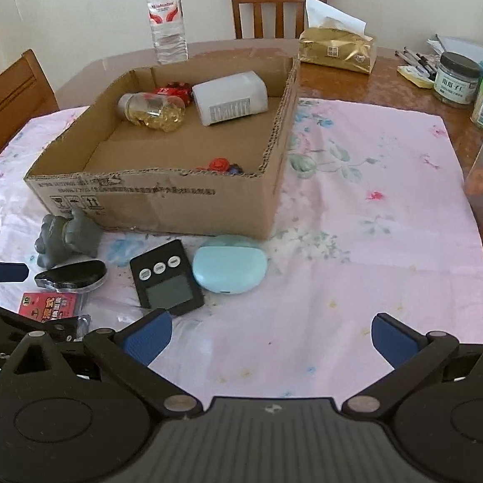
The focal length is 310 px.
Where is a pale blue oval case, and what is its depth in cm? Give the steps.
Location: (228, 265)
Opposite edges: (192, 264), (267, 264)
Apparent span = 267 − 192 = 75 px
Real span ≈ 5.9 cm
Distance = focal length × real span ÷ apparent span = 310 × 5.9 ÷ 75 = 24.4 cm
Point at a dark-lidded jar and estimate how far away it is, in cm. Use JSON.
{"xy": [458, 74], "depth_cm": 35.9}
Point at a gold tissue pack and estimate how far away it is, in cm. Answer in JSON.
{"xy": [337, 48], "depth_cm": 44.2}
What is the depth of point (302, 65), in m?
0.49
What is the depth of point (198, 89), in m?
0.34
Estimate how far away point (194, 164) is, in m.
0.31
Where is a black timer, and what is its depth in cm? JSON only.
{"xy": [166, 283], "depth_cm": 24.0}
